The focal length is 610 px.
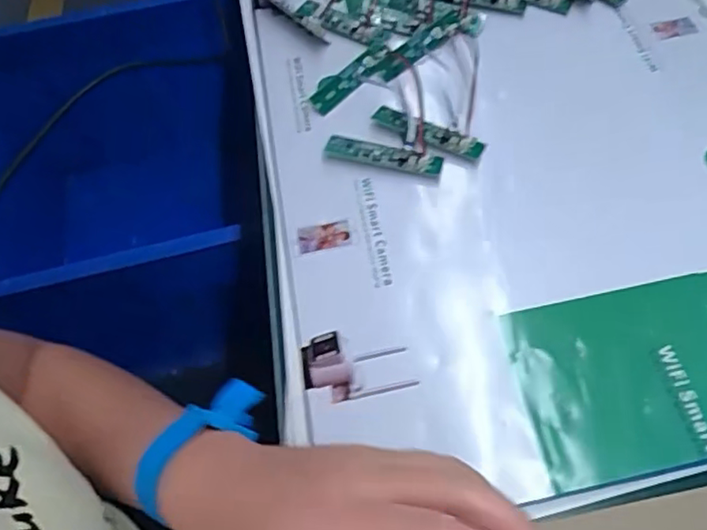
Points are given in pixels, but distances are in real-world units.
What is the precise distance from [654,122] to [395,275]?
8.73 inches

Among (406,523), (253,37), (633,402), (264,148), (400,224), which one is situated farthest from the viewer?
(253,37)

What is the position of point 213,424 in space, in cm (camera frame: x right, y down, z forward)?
(-6.7, 7.7, 31.1)

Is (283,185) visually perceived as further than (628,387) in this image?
Yes

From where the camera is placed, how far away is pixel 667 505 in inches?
12.16

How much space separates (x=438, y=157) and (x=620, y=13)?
0.21 metres

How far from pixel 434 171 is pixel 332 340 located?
13.5cm

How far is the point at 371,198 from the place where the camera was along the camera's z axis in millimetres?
405

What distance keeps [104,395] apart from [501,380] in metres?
0.23

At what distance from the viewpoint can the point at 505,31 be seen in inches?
18.67

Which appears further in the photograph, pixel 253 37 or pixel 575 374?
pixel 253 37

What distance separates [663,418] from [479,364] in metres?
0.10

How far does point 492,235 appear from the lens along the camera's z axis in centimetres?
39.2

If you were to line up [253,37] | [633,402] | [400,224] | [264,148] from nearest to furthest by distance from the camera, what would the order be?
[633,402] → [400,224] → [264,148] → [253,37]

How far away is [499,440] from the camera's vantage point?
32.7 centimetres

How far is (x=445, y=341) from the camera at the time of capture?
0.36 m

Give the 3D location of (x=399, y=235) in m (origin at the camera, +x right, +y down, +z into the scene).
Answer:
(0.031, -0.020, 0.393)

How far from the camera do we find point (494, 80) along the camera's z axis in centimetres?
45.4

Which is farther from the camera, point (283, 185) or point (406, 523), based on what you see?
point (283, 185)

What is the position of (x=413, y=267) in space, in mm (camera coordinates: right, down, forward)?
(39, 1, 382)

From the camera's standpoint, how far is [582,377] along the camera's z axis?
33.5 cm

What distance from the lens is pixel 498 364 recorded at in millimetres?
345

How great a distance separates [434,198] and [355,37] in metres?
0.16
